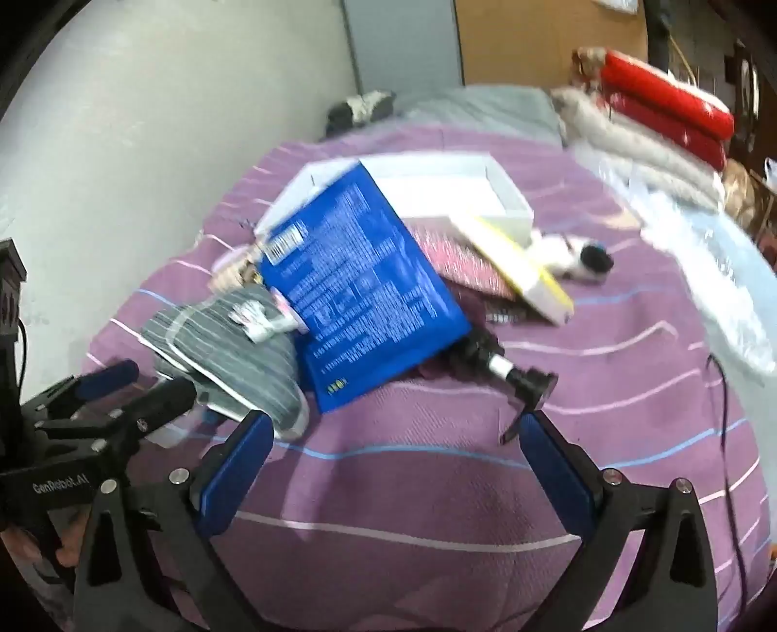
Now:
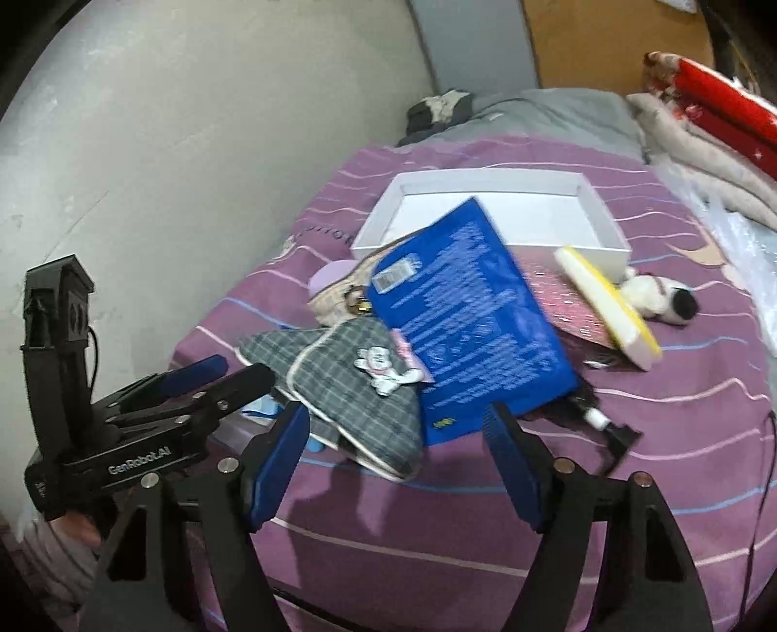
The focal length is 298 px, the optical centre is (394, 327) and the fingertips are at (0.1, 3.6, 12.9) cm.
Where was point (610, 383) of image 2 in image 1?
[518, 338]
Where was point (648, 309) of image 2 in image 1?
[557, 267]
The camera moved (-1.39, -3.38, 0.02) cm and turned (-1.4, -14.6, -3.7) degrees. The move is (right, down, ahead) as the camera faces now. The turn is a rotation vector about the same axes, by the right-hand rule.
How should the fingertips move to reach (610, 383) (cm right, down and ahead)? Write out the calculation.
Match in image 1: (518, 338)
Lens distortion: too large to triangulate
Depth by eye ~ 15.6 cm
Right of the camera ~ 14.2 cm
Down from the camera ~ 3.7 cm
From the fingertips = (right, down, depth) - fingertips = (14.2, 3.7, 15.6) - (0.1, 3.6, 12.9) = (14.1, 0.1, 2.7) cm
Between the fingers? no
